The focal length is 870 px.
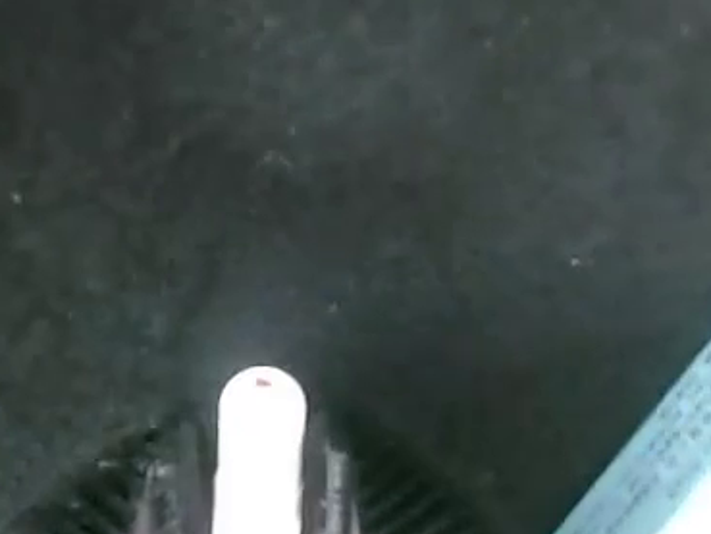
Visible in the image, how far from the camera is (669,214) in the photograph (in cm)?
10.8

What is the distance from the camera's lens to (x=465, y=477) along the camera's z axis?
12.4 cm

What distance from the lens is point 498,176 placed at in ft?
0.34

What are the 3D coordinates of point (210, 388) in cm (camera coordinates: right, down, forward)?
(-1.9, 1.6, 11.5)

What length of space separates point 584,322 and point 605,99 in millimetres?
29

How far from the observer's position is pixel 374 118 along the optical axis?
0.333 feet

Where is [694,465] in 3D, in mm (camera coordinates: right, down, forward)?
(42, 25, 113)

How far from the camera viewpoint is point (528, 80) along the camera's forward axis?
0.328 feet

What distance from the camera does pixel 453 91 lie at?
3.96 inches

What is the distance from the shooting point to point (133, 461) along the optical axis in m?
0.11

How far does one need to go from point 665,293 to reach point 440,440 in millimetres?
35

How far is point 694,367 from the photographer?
0.384 feet

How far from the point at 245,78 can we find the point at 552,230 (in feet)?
0.13

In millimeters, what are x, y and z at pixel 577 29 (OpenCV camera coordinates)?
(23, -25, 98)

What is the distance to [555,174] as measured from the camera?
0.343 feet
